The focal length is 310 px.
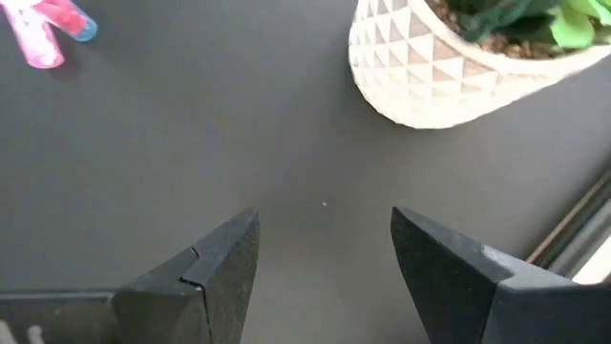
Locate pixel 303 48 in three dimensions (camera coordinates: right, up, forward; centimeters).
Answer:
(0.0, 10.3, 26.2)

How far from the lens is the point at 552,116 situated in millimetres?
261

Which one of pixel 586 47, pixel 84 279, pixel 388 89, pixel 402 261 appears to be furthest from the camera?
pixel 84 279

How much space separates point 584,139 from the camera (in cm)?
26.0

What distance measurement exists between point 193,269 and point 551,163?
0.30 m

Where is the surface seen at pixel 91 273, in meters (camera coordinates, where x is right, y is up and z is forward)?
(-0.168, -0.081, 0.244)

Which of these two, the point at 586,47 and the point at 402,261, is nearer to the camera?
the point at 402,261

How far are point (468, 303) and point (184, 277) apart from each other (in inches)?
2.35

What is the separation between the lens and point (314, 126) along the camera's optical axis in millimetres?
257

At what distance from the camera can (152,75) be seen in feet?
0.84

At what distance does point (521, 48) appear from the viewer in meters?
0.14

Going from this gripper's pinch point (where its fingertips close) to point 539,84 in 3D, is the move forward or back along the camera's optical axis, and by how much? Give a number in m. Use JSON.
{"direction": "forward", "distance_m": 0.036}

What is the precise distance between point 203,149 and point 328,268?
0.14m

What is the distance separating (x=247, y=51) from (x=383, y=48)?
0.13 meters

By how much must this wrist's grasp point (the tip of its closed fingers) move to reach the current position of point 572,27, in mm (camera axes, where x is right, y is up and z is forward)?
(95, 75, 12)

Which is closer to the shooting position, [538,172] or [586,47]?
[586,47]

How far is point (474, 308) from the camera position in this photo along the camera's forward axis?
0.211 ft

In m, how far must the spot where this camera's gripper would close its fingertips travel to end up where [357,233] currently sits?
0.15

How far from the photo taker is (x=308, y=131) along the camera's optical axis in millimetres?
256

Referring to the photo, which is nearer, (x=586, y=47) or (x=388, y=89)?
(x=586, y=47)

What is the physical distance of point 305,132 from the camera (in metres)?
0.26

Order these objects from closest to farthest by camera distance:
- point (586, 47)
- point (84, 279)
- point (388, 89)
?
point (586, 47) → point (388, 89) → point (84, 279)

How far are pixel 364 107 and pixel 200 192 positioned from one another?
151mm

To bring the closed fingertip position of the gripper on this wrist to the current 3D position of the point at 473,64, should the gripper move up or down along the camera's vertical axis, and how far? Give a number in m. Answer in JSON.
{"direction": "up", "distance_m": 0.067}

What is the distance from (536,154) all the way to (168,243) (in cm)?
31.1

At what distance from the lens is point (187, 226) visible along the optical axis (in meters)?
0.25

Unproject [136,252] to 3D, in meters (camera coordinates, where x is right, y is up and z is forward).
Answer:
(-0.133, -0.065, 0.246)
